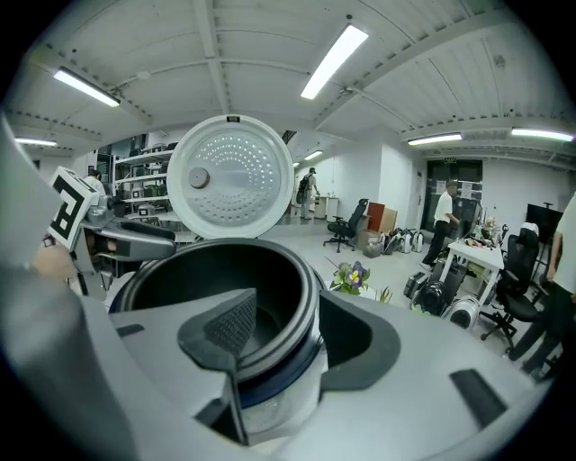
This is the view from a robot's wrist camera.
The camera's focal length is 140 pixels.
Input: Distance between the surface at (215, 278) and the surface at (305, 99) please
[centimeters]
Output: ~300.2 cm
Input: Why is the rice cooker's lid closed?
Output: The rice cooker's lid is actually open, not closed.
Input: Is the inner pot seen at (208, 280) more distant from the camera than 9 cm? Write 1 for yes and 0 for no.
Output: 1
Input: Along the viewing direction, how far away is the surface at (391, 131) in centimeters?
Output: ~236.6 cm
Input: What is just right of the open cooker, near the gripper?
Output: Purple and yellow flowers
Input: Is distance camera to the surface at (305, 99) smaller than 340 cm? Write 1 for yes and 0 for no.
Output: 1
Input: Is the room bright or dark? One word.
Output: Bright
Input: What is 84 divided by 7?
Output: 84 divided by 7 is 12.
